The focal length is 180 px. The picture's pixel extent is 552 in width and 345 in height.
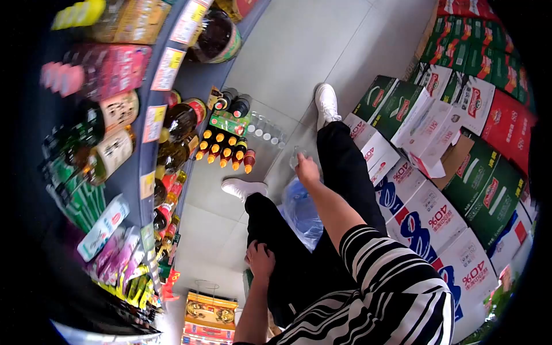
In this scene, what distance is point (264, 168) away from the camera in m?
0.981

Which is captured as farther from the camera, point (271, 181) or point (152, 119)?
point (271, 181)

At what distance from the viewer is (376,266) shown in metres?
0.177

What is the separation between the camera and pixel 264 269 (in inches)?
18.87

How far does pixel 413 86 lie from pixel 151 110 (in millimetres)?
1163

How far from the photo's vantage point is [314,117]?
850 mm

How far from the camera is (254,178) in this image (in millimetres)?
995

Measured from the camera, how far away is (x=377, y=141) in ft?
1.975

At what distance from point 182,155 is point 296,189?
0.578m

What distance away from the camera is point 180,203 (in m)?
0.909

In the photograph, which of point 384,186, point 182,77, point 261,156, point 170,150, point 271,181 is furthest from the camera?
point 271,181

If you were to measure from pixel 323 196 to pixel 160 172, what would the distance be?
0.471m

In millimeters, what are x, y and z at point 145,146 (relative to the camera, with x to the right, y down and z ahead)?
(-242, -38, 269)

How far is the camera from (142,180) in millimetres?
306

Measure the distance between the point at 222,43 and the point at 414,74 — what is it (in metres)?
1.018

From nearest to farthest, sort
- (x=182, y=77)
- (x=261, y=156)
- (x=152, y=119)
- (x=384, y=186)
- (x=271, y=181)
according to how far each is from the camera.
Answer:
(x=152, y=119) → (x=182, y=77) → (x=384, y=186) → (x=261, y=156) → (x=271, y=181)

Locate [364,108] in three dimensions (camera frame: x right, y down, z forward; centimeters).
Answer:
(43.5, -28.0, 72.6)

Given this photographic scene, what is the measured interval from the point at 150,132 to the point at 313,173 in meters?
0.462

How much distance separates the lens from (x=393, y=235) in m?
0.548

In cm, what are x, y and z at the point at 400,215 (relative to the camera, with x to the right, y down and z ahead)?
(52.2, 19.9, 56.7)

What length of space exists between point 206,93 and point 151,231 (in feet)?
1.942

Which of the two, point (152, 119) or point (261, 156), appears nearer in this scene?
point (152, 119)
